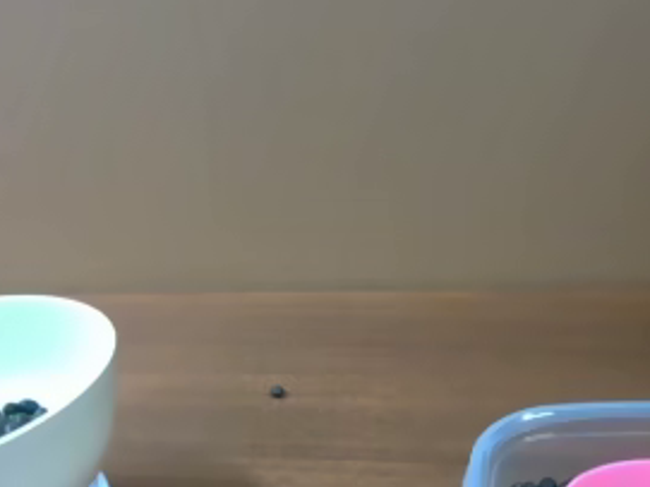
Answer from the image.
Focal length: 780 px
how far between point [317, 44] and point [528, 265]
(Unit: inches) 9.2 inches
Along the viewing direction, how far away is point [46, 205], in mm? 677 millimetres
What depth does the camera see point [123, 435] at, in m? 0.474 metres
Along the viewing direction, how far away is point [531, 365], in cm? 49.8 centimetres
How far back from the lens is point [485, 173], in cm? 59.3 centimetres
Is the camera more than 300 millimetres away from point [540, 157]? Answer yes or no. yes
